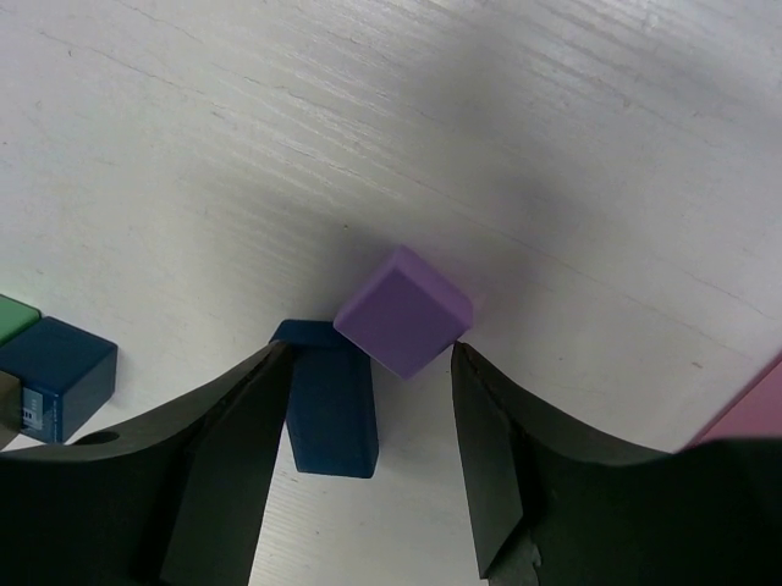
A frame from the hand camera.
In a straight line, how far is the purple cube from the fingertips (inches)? 0.8 in.
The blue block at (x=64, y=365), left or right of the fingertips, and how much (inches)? Left: 4.3 in.
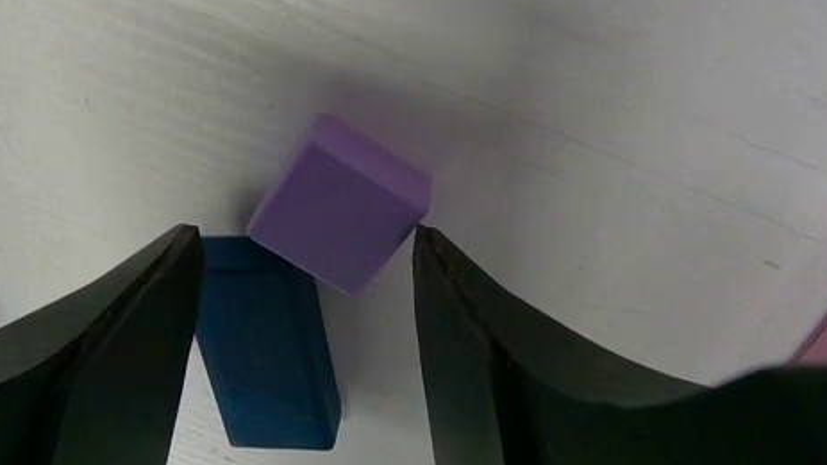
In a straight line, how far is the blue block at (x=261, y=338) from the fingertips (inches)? 1.4 in.
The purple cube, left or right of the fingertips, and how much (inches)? Right: 0.4 in.
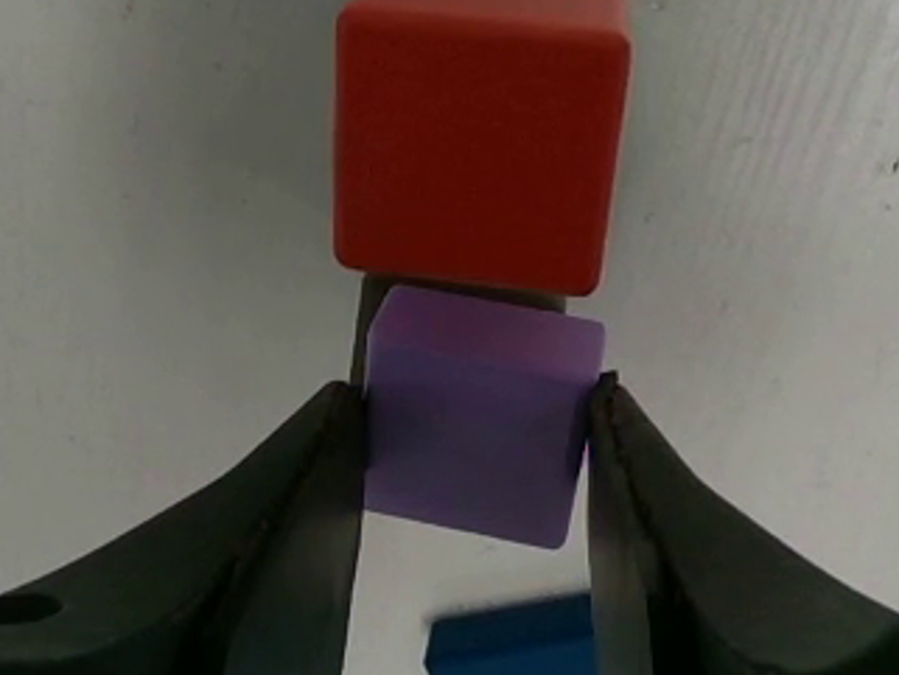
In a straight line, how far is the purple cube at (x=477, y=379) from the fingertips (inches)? 0.4 in.
